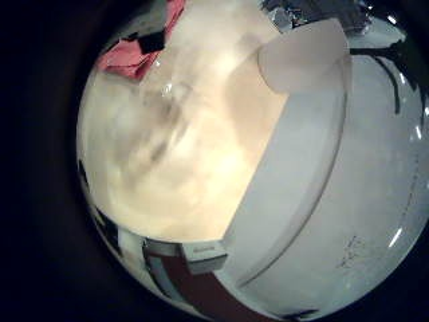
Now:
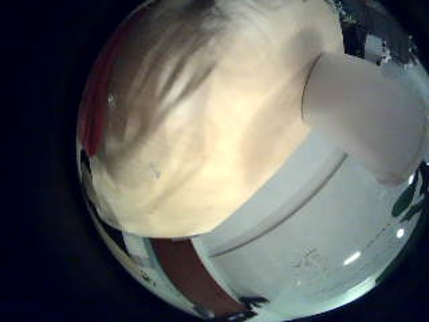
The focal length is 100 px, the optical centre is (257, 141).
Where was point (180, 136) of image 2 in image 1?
[189, 82]
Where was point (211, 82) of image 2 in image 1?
[205, 60]
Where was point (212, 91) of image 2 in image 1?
[205, 64]
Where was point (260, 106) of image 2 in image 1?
[231, 72]
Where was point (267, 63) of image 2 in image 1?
[228, 53]
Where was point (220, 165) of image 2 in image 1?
[212, 110]
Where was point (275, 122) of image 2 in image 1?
[245, 84]
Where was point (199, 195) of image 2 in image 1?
[196, 144]
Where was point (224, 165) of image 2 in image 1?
[215, 111]
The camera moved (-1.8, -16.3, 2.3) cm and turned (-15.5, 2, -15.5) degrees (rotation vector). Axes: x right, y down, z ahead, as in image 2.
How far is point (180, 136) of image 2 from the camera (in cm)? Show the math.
Match in image 1: (189, 82)
Lens distortion: too large to triangulate
Depth by eye ≈ 7.8 cm
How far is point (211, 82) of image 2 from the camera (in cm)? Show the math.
Match in image 1: (205, 60)
Lens distortion: too large to triangulate
Depth by eye ≈ 6.9 cm
